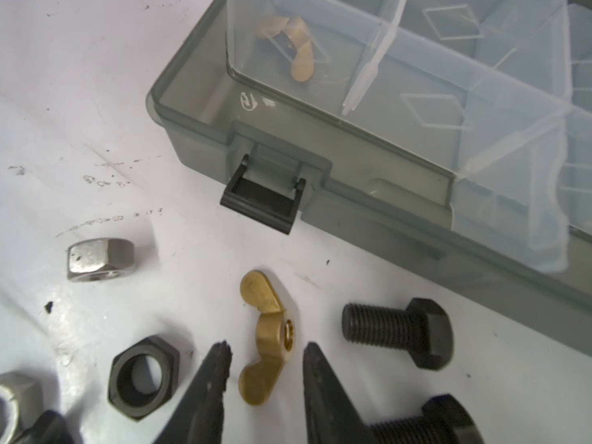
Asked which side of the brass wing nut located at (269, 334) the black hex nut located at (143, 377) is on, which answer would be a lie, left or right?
Right
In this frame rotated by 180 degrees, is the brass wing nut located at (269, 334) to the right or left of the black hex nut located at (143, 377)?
Left
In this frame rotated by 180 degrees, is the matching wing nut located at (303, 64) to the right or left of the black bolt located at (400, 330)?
Right
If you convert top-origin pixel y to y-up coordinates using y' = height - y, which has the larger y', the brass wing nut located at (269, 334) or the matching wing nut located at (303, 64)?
The matching wing nut
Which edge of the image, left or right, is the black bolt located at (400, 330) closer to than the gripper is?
Right
